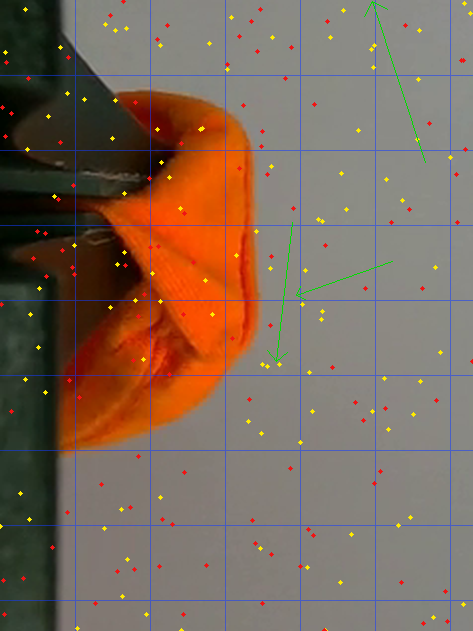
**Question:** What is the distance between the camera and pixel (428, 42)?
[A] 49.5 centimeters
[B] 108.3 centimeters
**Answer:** A

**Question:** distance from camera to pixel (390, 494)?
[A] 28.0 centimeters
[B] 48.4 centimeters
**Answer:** B

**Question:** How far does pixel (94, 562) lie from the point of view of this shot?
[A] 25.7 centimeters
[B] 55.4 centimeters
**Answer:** B

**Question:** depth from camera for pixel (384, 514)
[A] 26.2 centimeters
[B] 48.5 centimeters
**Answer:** B

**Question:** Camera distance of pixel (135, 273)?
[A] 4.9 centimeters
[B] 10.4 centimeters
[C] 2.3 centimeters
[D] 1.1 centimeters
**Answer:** B

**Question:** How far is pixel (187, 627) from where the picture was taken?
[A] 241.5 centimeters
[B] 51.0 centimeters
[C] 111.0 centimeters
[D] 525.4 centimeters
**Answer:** B

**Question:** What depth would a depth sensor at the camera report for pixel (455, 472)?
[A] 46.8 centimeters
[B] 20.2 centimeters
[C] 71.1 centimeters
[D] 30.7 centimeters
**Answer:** A

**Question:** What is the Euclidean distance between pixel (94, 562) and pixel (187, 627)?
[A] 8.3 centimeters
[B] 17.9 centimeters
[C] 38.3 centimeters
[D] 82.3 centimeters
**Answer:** A

